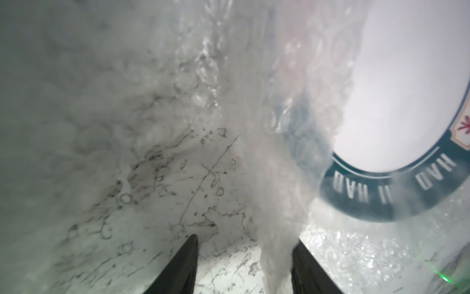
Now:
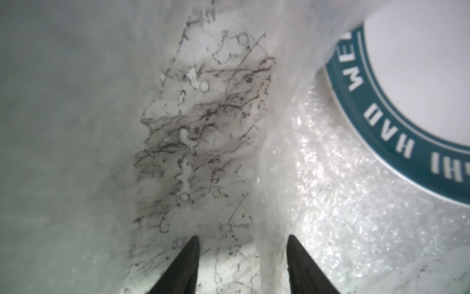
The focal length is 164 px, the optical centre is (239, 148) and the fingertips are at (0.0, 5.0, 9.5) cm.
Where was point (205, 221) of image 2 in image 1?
[153, 223]
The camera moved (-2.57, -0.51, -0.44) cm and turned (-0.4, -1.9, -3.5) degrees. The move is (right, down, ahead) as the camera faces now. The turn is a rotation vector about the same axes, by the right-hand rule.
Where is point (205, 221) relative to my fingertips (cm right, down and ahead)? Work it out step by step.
In image 1: (153, 223)
Lens distortion: small
Corrected for the turn = (153, 223) rotated by (0.4, 1.9, 3.5) degrees = (156, 215)
Parallax in x = 156 - 205 = -49 px
Pixels from centre = 156 - 239 = -83 px
Depth = (focal length * move right - pixels from centre * move ahead) / parallax = (164 * (-2.57) - (-83) * (-0.44)) / (-49) = (-421.48 - 36.52) / (-49) = -458 / (-49) = 9.3 cm
Right of the camera ~ -1.9 cm
Down from the camera ~ 3.9 cm
From the fingertips = (right, down, depth) - fingertips = (-1.9, 3.9, 9.3) - (0.0, 5.0, 9.5) = (-1.9, -1.1, -0.2) cm
Between the fingers? maybe
